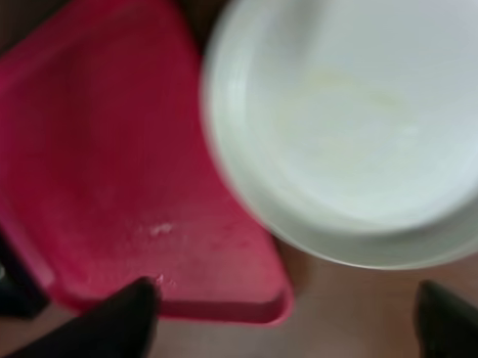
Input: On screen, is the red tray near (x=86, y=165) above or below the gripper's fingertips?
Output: above
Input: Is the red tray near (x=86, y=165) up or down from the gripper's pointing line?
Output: down
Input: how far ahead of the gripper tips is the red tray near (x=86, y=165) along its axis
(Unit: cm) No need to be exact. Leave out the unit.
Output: 24
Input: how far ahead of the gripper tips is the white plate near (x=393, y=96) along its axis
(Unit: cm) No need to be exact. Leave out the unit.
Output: 12
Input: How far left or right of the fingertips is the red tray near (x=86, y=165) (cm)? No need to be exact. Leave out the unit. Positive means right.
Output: -20
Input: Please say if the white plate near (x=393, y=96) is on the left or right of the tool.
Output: right
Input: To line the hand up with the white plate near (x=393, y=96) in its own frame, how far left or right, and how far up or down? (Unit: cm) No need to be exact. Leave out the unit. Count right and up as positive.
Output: [6, 3]
